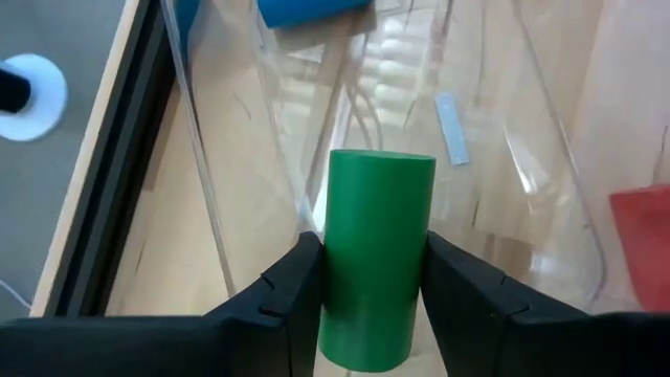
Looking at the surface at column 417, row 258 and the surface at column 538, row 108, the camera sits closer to the surface at column 417, row 258.
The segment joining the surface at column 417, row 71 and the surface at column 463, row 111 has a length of 33 millimetres.
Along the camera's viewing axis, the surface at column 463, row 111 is 182 millimetres out.
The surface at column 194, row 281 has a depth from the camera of 192 millimetres.
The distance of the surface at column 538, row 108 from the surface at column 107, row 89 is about 233 millimetres.
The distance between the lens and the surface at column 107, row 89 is 184 millimetres.
